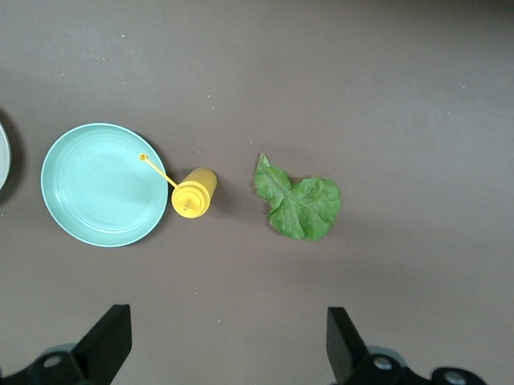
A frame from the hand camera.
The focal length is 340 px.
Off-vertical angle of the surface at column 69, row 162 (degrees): 73
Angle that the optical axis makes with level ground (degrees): 79
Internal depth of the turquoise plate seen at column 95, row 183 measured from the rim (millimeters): 19
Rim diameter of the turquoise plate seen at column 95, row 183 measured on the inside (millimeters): 183
